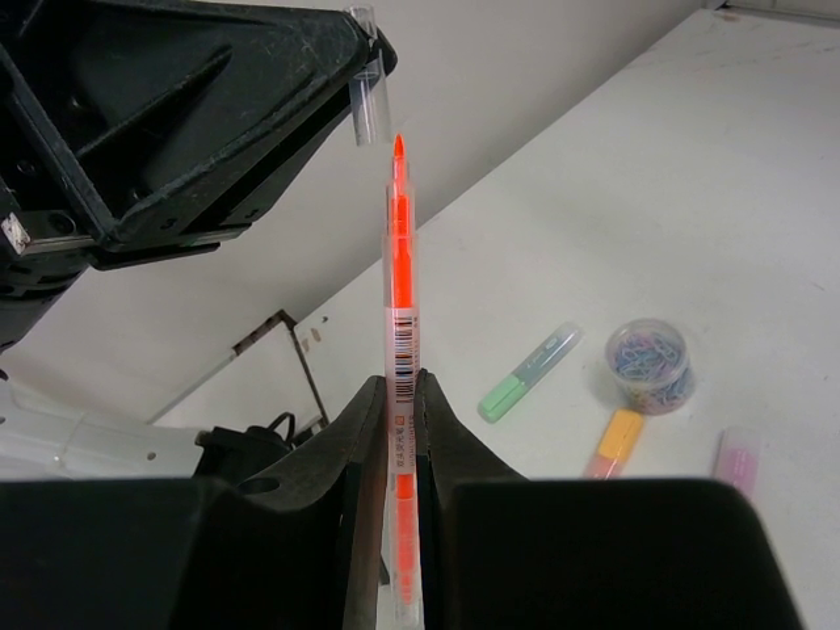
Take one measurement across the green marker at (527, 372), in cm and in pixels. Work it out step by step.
Real span ≈ 12.2 cm
Edges: (482, 417), (577, 326)
Span in the image = √((577 − 482)² + (417 − 326)²) = 132 px
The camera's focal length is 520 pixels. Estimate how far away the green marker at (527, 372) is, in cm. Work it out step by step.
Depth = focal length × real span ÷ span in the image = 520 × 12.2 ÷ 132 = 48.1 cm
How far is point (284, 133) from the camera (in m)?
0.132
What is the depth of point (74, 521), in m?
0.034
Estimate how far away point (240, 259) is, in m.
0.671
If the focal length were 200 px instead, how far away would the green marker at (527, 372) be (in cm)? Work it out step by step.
Depth = focal length × real span ÷ span in the image = 200 × 12.2 ÷ 132 = 18.5 cm
